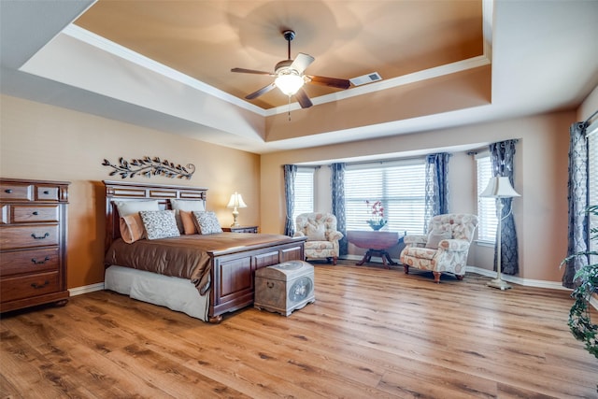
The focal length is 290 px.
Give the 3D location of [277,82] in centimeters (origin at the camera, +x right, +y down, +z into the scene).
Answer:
(-20, -112, 280)

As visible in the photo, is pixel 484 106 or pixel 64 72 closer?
pixel 64 72

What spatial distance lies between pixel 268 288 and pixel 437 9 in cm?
306

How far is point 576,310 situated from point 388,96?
3.26 meters

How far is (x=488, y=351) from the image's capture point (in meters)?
2.12

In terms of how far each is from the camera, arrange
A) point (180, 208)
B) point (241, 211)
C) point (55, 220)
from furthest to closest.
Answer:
1. point (241, 211)
2. point (180, 208)
3. point (55, 220)

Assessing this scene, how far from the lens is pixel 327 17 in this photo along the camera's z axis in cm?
272

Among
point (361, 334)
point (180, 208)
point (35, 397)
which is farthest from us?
point (180, 208)

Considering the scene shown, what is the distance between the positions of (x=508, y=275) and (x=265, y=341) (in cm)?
367

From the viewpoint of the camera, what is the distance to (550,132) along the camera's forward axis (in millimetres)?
3764

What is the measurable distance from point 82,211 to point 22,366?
7.03ft

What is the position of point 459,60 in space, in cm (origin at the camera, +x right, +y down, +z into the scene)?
(193, -168, 351)

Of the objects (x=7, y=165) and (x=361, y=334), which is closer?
(x=361, y=334)

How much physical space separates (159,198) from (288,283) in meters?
2.61

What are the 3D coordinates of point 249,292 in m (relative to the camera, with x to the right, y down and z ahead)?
(-0.53, 0.98, 3.06)

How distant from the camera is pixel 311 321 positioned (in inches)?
106

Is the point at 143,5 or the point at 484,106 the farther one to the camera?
the point at 484,106

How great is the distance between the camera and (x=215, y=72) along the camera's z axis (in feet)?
12.4

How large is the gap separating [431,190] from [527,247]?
1.57 meters

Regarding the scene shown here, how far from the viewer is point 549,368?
1897 millimetres

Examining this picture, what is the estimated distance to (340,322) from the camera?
267cm

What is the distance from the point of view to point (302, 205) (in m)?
6.36

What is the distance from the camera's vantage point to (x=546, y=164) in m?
3.78
